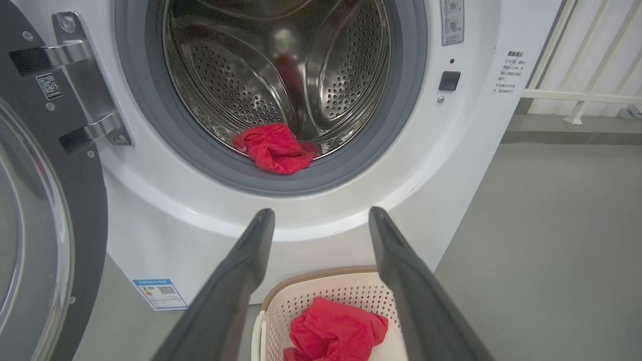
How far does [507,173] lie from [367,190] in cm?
101.8

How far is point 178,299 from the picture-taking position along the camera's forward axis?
496mm

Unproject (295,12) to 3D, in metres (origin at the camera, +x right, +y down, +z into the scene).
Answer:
(-0.054, -0.389, 0.506)

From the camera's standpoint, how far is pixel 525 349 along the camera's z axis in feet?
1.638

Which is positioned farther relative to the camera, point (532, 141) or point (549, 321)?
point (532, 141)

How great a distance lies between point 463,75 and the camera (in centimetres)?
29.8

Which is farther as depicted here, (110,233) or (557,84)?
(557,84)

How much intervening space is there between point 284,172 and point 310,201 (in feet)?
0.212

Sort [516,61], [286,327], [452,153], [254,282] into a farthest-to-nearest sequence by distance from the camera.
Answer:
1. [286,327]
2. [452,153]
3. [516,61]
4. [254,282]

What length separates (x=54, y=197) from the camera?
0.158 meters

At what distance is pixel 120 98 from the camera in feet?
0.905

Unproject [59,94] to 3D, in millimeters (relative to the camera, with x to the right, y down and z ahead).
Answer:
(-249, -97, 218)

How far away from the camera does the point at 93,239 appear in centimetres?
26.3

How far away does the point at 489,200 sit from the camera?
90.5cm

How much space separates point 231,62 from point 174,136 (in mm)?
377

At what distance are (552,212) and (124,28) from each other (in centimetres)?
123.4

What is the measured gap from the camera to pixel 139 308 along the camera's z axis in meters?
0.549

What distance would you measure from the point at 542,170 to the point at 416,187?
3.730 feet

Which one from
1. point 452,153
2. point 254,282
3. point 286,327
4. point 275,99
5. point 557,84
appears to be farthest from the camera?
point 557,84

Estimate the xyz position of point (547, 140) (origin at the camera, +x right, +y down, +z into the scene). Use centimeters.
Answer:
(128.0, -31.3, 132.5)

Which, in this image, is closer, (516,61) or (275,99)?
(516,61)

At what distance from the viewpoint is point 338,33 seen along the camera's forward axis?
0.538 meters

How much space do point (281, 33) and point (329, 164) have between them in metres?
0.361
